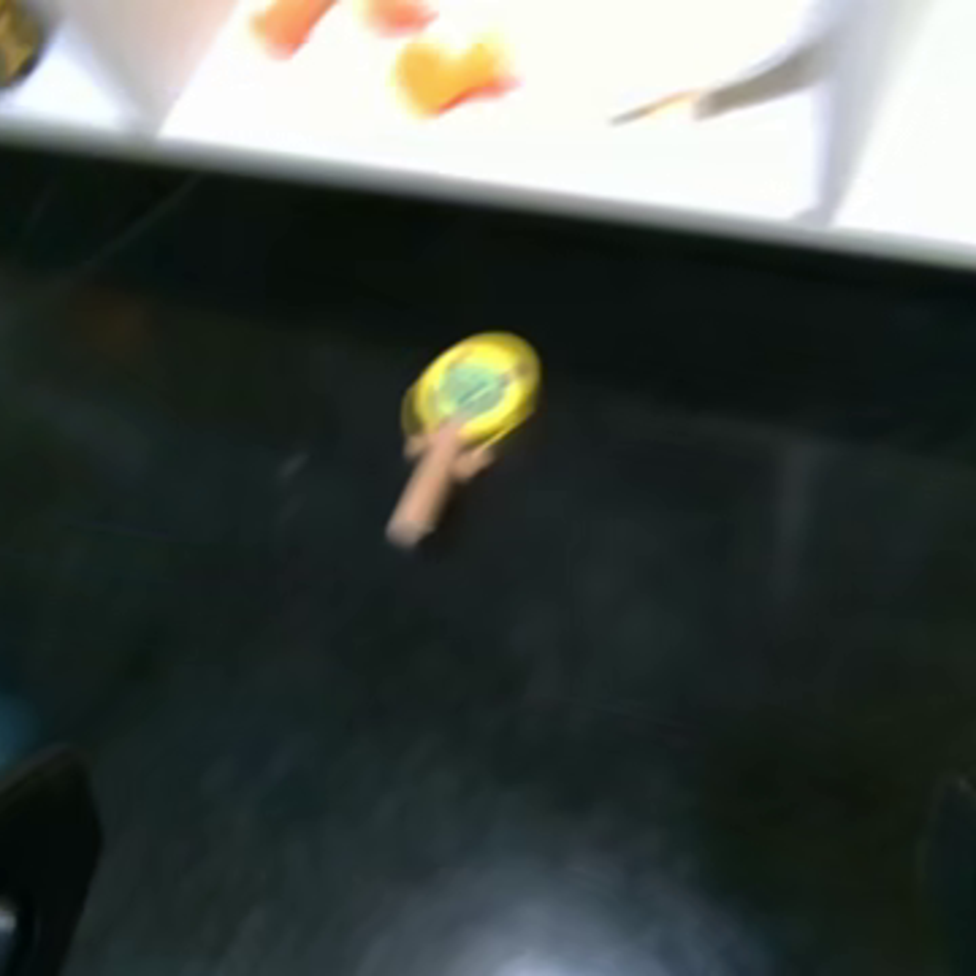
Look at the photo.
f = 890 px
Are the gripper and the yellow drum rattle aligned to within 0.05 m? No.
How far is the yellow drum rattle in front of your fingers, counting only the direction they point? Roughly is fine. 0.31 m.
